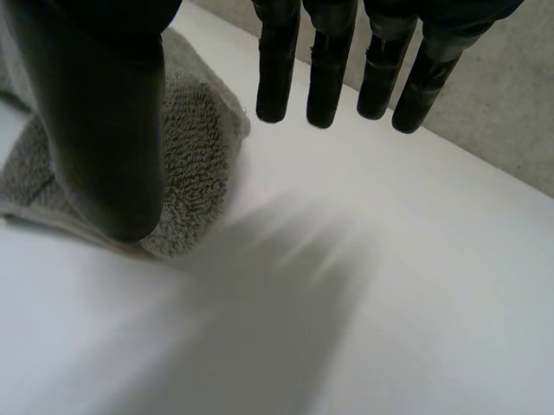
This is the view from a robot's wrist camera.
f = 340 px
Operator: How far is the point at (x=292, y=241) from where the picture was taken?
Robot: Estimated at 38.2 cm.
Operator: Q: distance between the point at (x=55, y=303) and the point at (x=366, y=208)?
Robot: That's roughly 35.6 cm.
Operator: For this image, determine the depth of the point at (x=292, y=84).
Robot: The point at (x=292, y=84) sits about 62.4 cm away.
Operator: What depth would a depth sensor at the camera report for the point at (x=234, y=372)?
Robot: I'd say 28.1 cm.
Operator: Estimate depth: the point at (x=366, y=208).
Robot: I'd say 45.1 cm.
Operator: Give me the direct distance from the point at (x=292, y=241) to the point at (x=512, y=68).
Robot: I'd say 48.7 cm.
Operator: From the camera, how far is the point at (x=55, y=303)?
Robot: About 27.8 cm from the camera.
